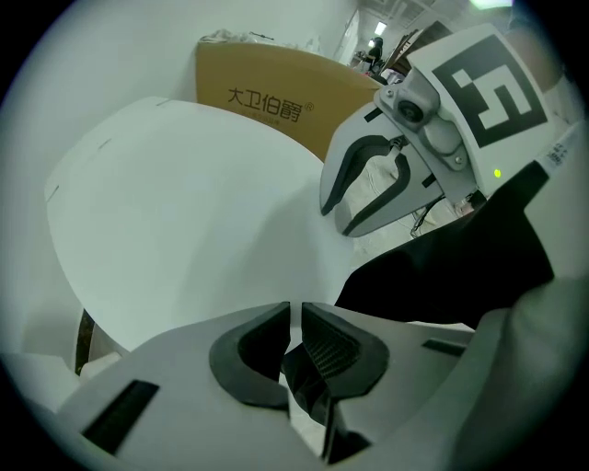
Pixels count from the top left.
Compute the depth of the surface at (316, 115) in camera coordinates. Measure in inches.
16.6
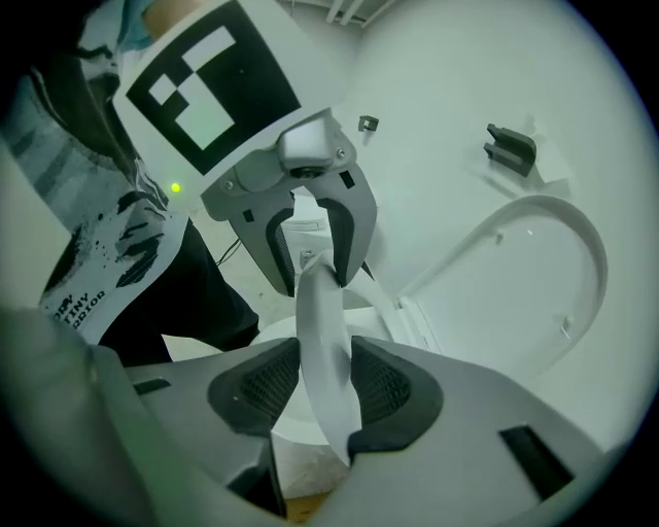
Compute the depth of the surface at (399, 192) in camera coordinates. Measure in inches.
33.0
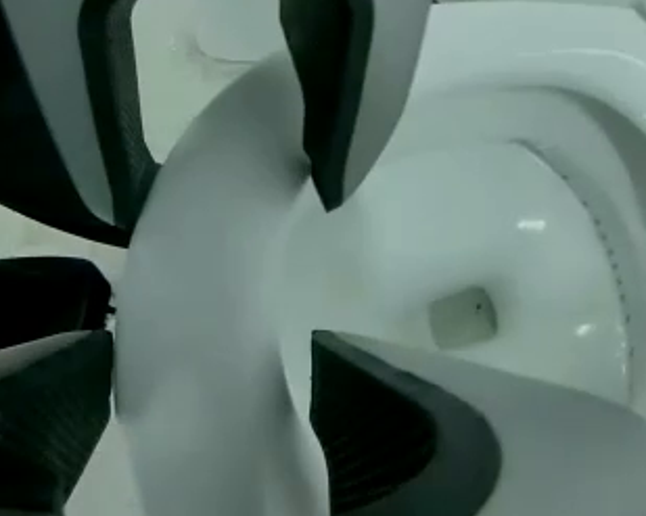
Compute the depth of the surface at (187, 90) in camera coordinates. Measure in inches.
26.3
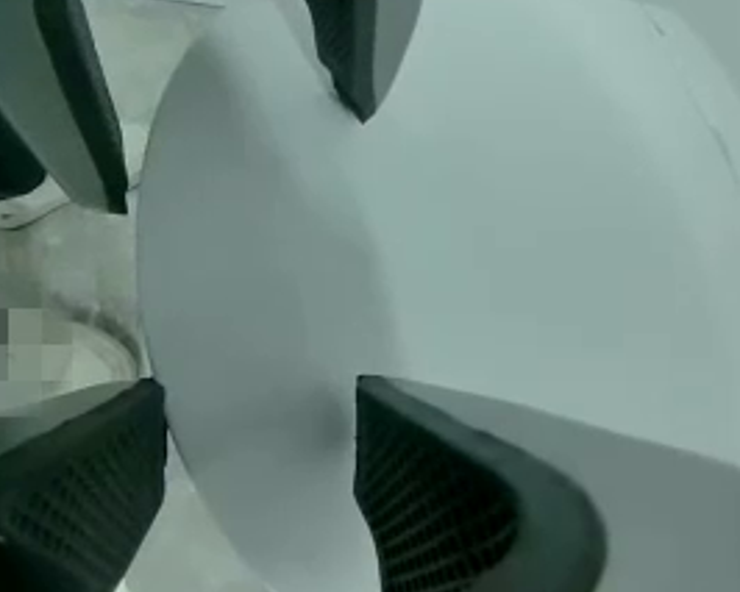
Compute the depth of the surface at (73, 293) in camera coordinates. Measure in inches.
20.8
